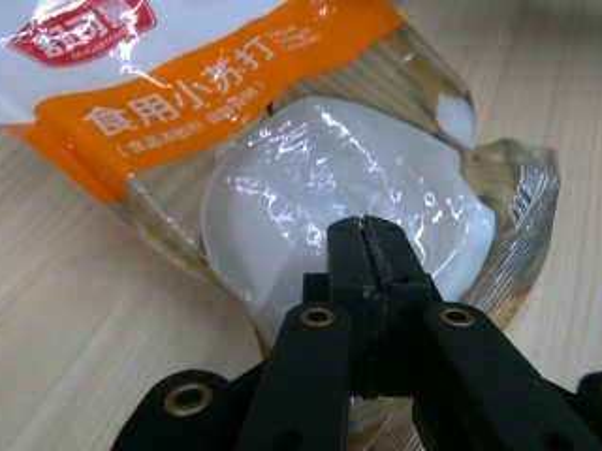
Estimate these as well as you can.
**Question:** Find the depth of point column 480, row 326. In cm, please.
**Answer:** Roughly 6.6 cm

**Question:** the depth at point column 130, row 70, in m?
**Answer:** Roughly 0.139 m

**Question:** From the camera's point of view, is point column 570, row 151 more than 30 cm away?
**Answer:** No

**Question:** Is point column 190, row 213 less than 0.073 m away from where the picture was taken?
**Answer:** No

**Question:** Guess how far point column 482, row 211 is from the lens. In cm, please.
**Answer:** Roughly 12.5 cm

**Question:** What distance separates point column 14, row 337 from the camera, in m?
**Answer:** Roughly 0.130 m

